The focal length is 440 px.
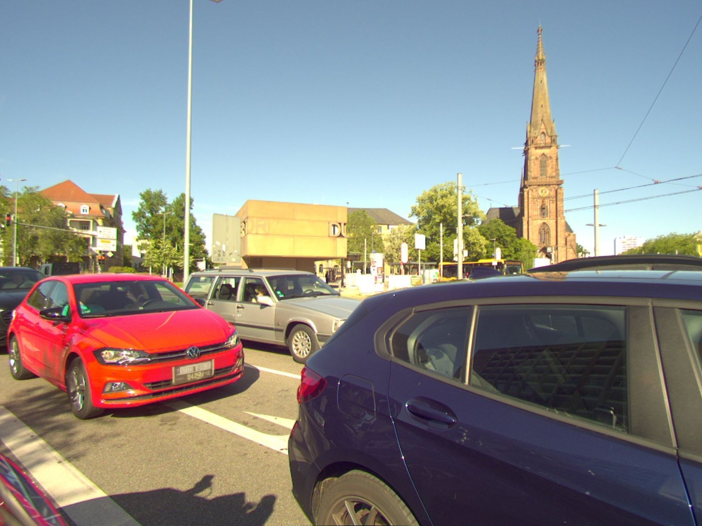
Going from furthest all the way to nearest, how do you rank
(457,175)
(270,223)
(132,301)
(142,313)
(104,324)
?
(270,223)
(457,175)
(132,301)
(142,313)
(104,324)

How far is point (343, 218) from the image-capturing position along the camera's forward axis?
40922mm

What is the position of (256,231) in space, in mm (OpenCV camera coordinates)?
(-8147, -2668, 38008)

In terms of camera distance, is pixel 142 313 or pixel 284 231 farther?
pixel 284 231

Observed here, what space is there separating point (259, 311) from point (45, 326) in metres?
2.94

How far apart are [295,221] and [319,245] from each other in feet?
10.1

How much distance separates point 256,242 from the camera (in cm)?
3799

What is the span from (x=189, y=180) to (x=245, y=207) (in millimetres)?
23211

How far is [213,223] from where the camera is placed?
48.2 feet

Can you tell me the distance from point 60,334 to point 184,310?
1.27 m

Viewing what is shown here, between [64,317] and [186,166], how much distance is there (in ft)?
41.7

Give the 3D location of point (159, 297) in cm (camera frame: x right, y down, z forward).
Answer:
(-287, 51, 665)

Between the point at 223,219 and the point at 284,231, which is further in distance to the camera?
the point at 284,231

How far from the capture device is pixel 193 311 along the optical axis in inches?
215

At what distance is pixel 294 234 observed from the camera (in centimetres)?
3920

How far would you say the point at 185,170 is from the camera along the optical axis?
16.5 m

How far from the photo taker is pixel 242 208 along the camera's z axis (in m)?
41.1

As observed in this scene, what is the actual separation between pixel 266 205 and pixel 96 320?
113ft

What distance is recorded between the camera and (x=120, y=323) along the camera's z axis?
4649 millimetres

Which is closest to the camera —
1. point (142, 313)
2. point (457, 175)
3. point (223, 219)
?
point (142, 313)

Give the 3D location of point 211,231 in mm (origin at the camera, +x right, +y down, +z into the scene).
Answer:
(-4591, -1016, 14555)

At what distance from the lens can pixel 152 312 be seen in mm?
5260

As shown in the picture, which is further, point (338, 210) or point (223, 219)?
point (338, 210)
